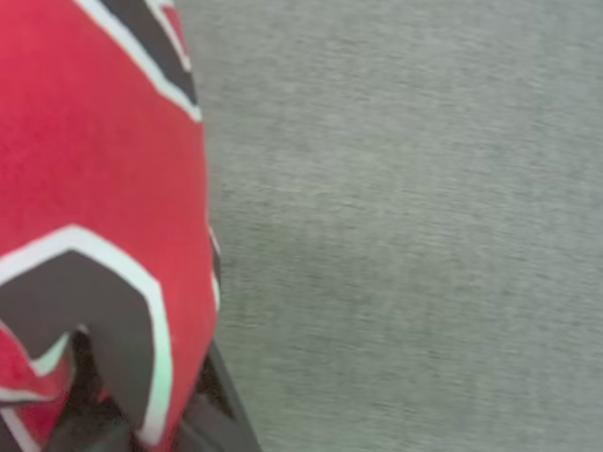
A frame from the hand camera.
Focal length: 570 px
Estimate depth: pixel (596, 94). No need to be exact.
Approx. 9 inches.
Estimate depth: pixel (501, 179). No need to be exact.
Approx. 8 inches.
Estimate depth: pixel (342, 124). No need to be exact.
Approx. 7 inches.
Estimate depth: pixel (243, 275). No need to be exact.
Approx. 6 inches.
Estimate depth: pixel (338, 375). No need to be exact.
Approx. 7 inches.
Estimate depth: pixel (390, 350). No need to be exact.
Approx. 7 inches.
